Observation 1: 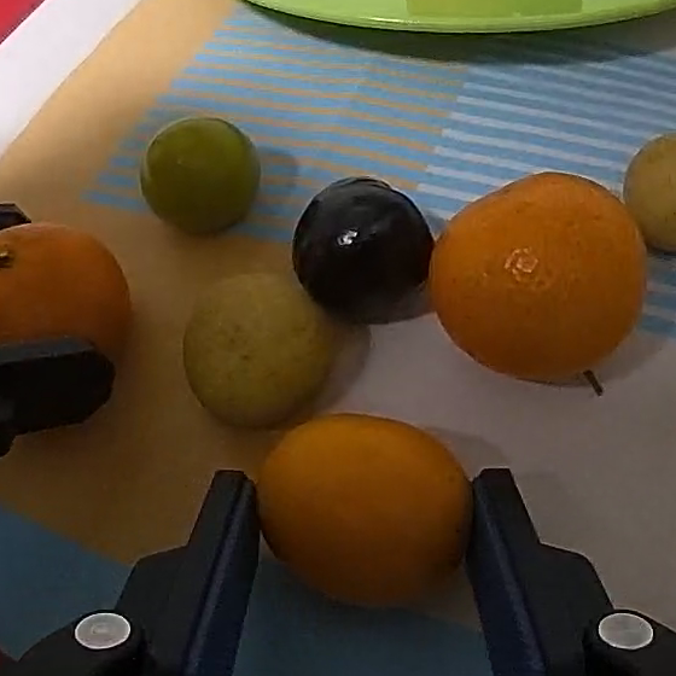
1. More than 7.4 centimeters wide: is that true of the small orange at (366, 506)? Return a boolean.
False
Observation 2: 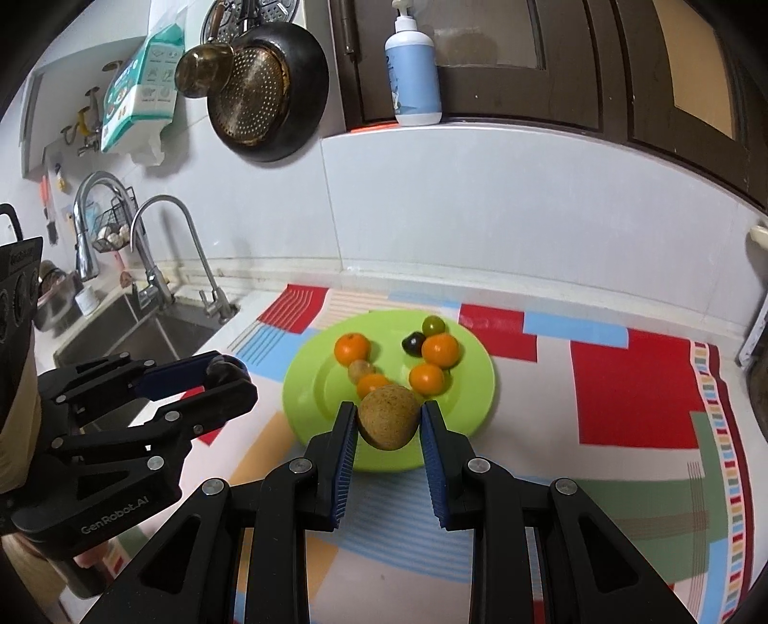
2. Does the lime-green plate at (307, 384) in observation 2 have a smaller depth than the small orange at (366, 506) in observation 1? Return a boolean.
False
